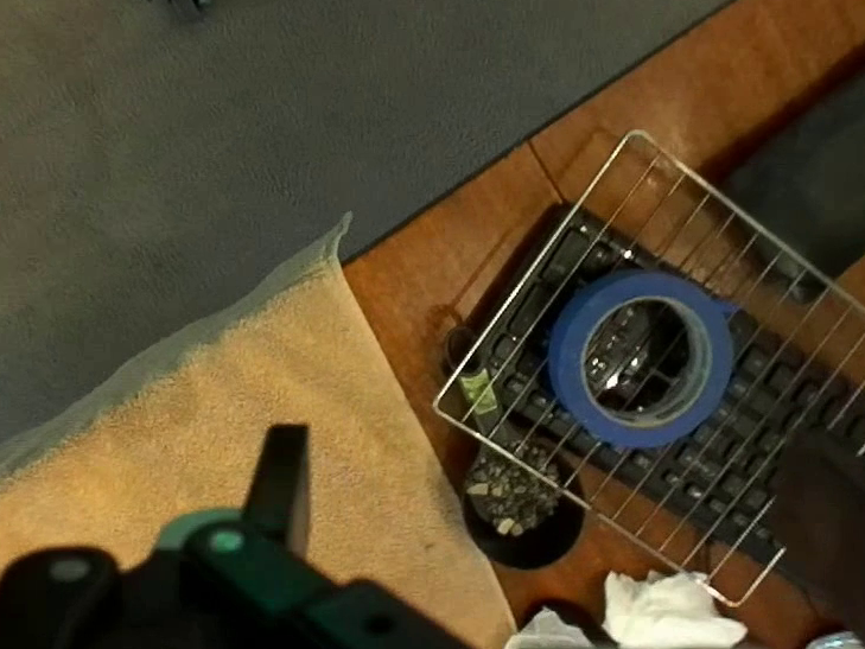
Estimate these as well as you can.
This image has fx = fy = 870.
Q: Give me the width of the tape, please. Measure in centimetres.
A: 11.0 cm.
Q: For this image, determine the depth of the keyboard at x=708, y=476. Measure in centimetres.
A: 58.5 cm.
